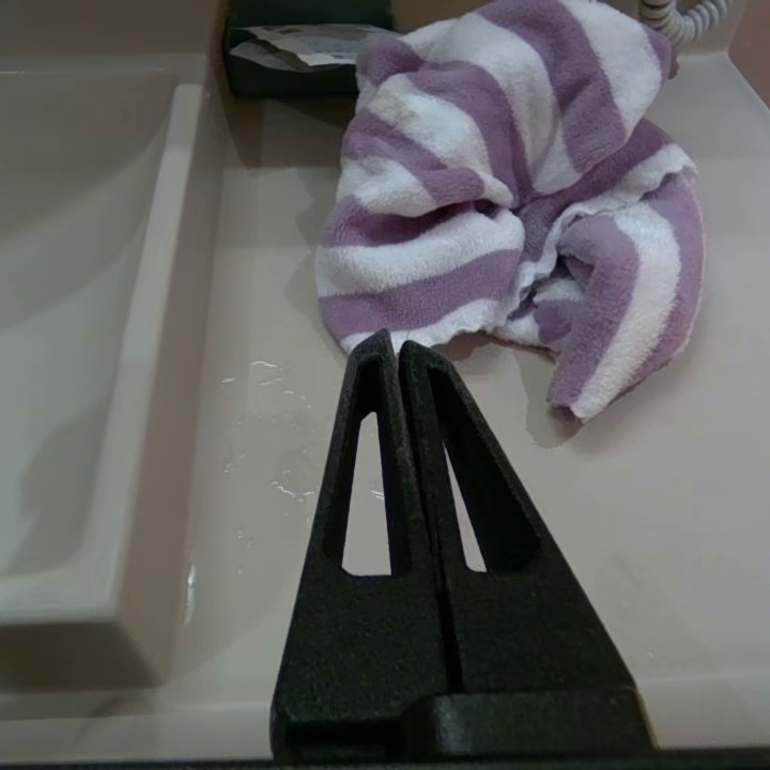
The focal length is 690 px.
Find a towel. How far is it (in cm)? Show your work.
Position in the image: (513, 228)
Edges: (342, 156), (702, 234)
Span in pixels = √((702 − 342)² + (234 − 156)²) = 368 px
Real span ≈ 16.5 cm
Depth = focal length × real span / span in pixels = 690 × 16.5 / 368 = 30.9 cm
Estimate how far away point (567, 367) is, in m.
0.28
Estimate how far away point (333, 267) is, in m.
0.30
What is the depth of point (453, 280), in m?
0.30
